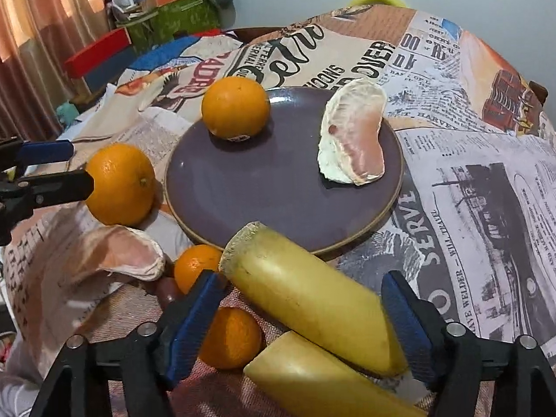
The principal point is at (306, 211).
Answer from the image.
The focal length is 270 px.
Please provide the camera-relative position of the peeled pomelo segment as an (x, y, z) triple in cm, using the convention x right, y up, z backward.
(-11.4, -2.9, -14.5)
Could you estimate the x, y, z coordinates of the pomelo wedge relative to the camera? I'd like them in cm, and the axes are x right, y up, z backward.
(4.2, 4.8, -20.4)
